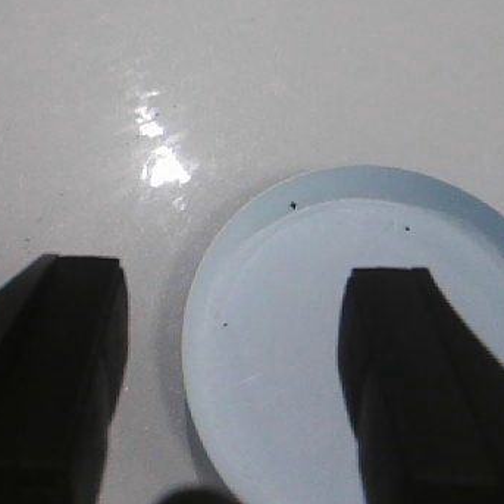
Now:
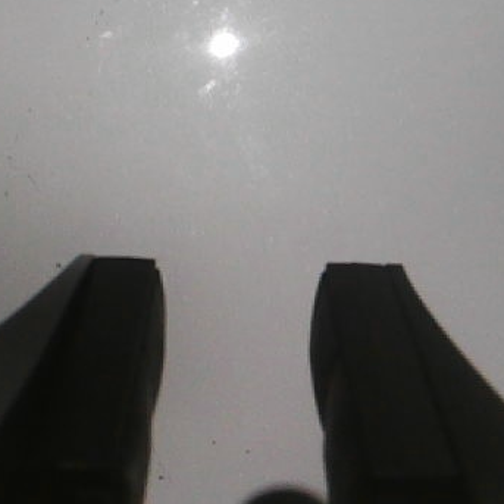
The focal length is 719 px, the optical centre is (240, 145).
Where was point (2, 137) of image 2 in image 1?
[31, 216]
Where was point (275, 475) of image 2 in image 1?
out of view
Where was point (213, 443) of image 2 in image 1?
out of view
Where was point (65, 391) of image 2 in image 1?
on the gripper
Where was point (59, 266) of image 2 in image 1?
hidden
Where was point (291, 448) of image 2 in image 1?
out of view
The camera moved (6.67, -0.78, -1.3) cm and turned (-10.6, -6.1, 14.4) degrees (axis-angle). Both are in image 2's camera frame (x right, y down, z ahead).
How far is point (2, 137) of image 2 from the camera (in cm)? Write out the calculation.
Match in image 1: (31, 216)
Lens distortion: small
Without the rotation = (31, 216) rotated by (10.6, 6.1, -14.4) degrees = (119, 123)
Shift in x = 119 - 2 = 117 px
Pixels from centre = 119 - 240 = -121 px
Depth = (focal length * move right - pixels from centre * move ahead) / shift = (719 * 6.67 - (-121) * (-1.3)) / 117 = (4795.73 - 157.3) / 117 = 4638.43 / 117 = 39.6 cm
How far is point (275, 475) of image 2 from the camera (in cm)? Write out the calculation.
Match in image 1: out of view, so can't triangulate
Depth by eye ≈ 31.7 cm
